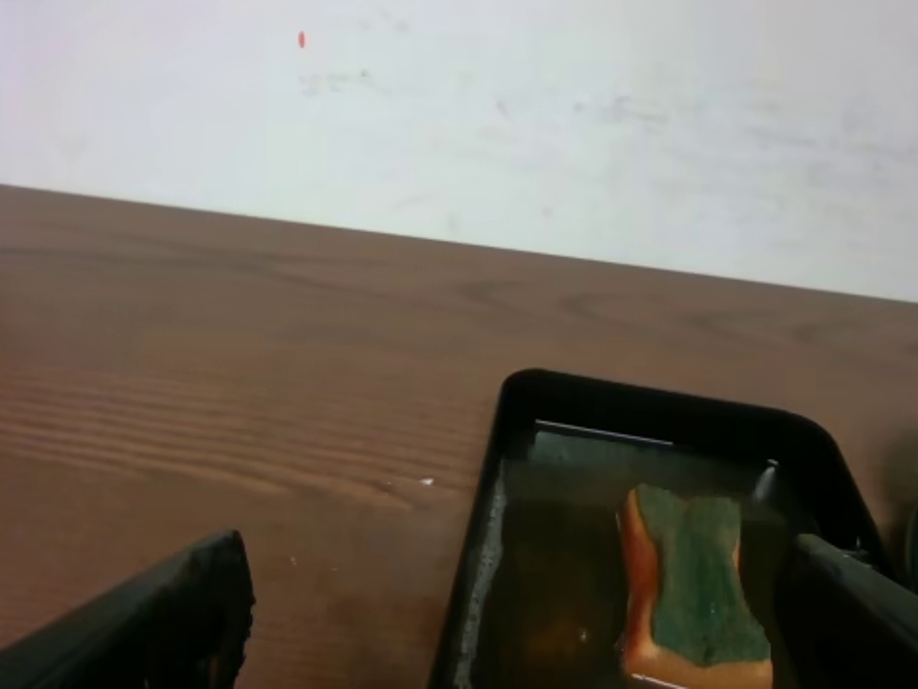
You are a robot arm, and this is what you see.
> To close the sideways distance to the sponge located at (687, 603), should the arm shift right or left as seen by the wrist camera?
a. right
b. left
a.
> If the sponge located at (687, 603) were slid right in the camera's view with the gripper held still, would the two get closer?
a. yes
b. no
b.
